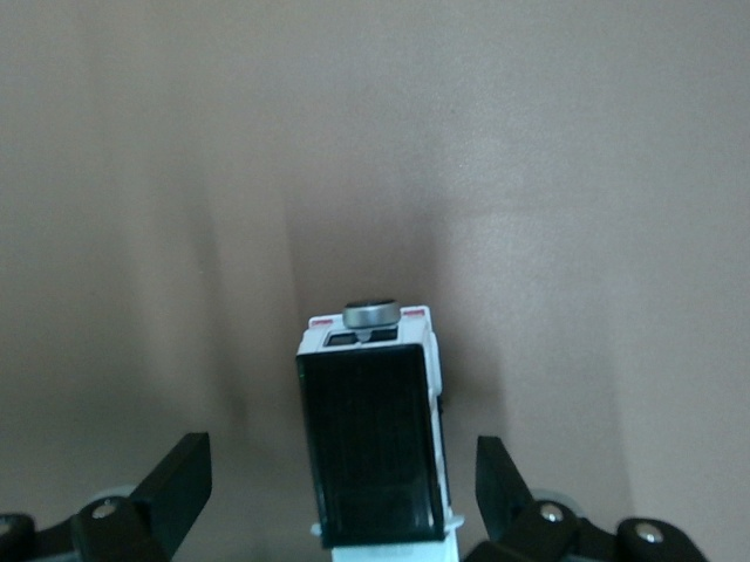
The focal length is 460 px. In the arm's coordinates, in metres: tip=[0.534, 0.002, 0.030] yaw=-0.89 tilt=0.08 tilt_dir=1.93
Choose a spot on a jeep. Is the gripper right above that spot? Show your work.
Jeep: pixel (375, 450)
Where the gripper would land: (348, 447)
Gap right in the image ≈ 0.012 m
Gap up in the image ≈ 0.008 m
Image right, in the arm's axes = (cos(yaw), sin(yaw)) = (cos(-0.89), sin(-0.89)) = (0.629, -0.777)
Image up, in the arm's axes = (-sin(yaw), cos(yaw)) = (0.777, 0.629)
Move = gap right * image right + gap up * image up = 0.012 * (0.629, -0.777) + 0.008 * (0.777, 0.629) = (0.014, -0.004) m
Goal = tip + move = (0.534, 0.002) + (0.014, -0.004) = (0.548, -0.002) m
Distance to move = sqrt(0.014^2 + (-0.004)^2) = 0.015 m
Lined up (within 0.02 m)? 0.015 < 0.02, so yes
